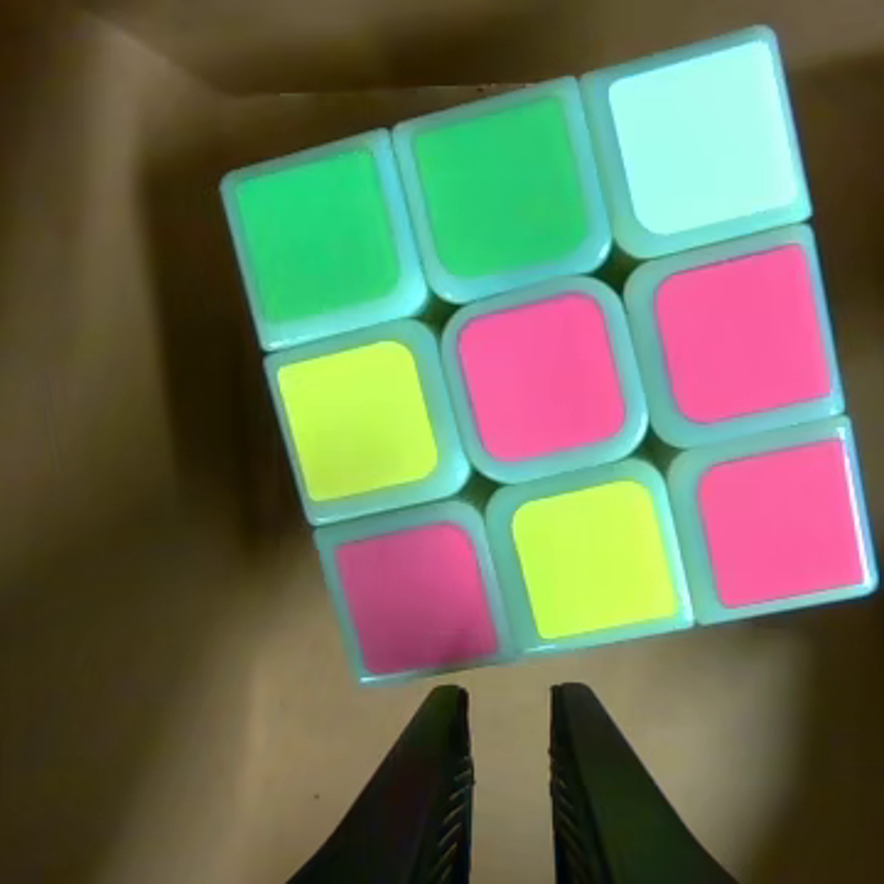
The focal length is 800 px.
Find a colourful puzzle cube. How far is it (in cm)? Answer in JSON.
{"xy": [541, 357], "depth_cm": 8.5}
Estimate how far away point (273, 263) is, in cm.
8.6
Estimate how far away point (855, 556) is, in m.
0.085
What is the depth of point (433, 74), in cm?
12.9
